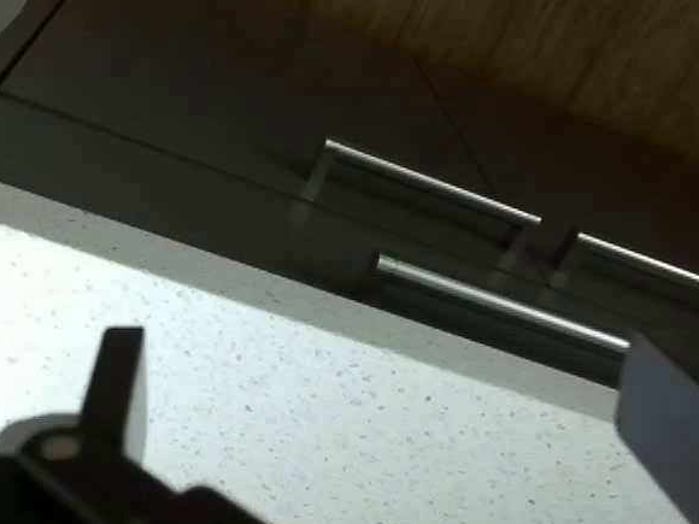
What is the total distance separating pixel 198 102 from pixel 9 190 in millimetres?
299

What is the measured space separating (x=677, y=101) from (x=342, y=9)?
0.512 m

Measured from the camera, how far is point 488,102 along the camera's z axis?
1.118 m

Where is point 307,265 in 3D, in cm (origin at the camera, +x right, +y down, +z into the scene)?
(-2.5, 0.2, 51.1)

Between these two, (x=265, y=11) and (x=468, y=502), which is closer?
(x=468, y=502)

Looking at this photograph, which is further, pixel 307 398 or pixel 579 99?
pixel 579 99

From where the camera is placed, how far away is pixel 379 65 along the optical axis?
1.059 meters

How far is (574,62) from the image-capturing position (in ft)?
4.386

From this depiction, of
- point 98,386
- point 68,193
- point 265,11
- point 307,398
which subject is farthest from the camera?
point 265,11

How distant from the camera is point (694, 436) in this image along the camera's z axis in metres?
0.145

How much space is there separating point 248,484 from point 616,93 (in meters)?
1.065

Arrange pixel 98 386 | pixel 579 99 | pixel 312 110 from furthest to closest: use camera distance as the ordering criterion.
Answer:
pixel 579 99
pixel 312 110
pixel 98 386

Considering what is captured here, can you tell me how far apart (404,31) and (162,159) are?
0.795 m

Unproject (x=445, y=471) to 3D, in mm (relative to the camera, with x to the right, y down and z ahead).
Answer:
(48, 109, 471)

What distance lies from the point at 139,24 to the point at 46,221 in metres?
0.459

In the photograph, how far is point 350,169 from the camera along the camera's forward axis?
641 millimetres

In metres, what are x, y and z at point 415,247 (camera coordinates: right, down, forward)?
(0.042, -0.010, 0.599)

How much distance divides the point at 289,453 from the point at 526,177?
50.2cm

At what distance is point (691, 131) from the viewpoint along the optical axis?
4.614ft

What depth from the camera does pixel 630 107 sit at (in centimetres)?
137.8

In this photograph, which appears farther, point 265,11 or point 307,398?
point 265,11

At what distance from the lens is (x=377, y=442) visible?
45.7 centimetres

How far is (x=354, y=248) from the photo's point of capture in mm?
560
